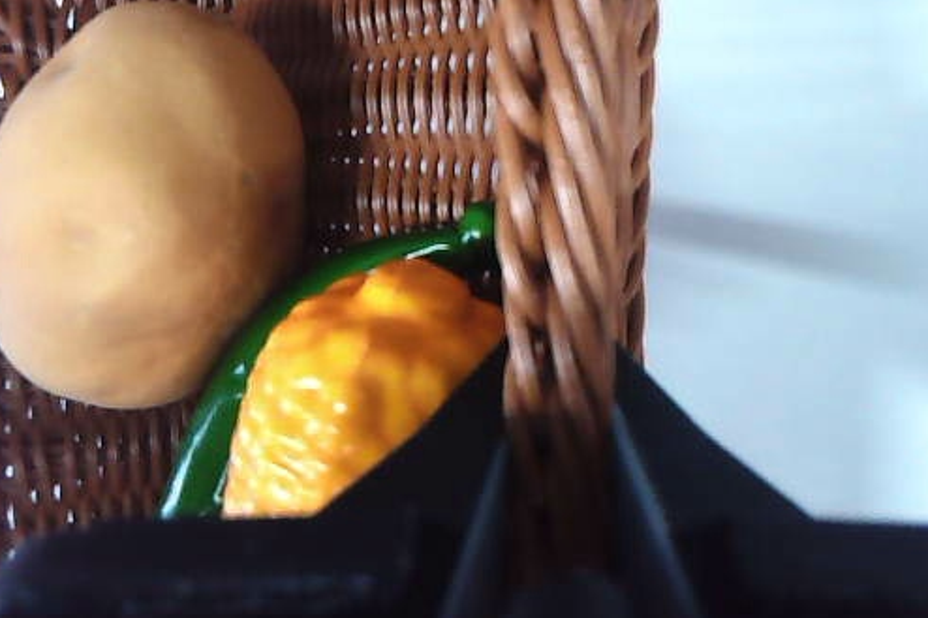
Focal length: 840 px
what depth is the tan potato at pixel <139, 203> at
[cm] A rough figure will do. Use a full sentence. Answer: Relative to the camera, the tan potato at pixel <139, 203> sits at a depth of 17 cm.
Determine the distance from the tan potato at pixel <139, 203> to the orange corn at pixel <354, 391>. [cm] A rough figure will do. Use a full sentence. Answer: From the tan potato at pixel <139, 203> to the orange corn at pixel <354, 391> it is 6 cm.
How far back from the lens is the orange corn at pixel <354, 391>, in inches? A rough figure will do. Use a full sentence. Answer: The camera is separated from the orange corn at pixel <354, 391> by 5 in.
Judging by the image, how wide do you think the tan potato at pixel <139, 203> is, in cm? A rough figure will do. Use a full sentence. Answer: Measured across, the tan potato at pixel <139, 203> comes to 6 cm.
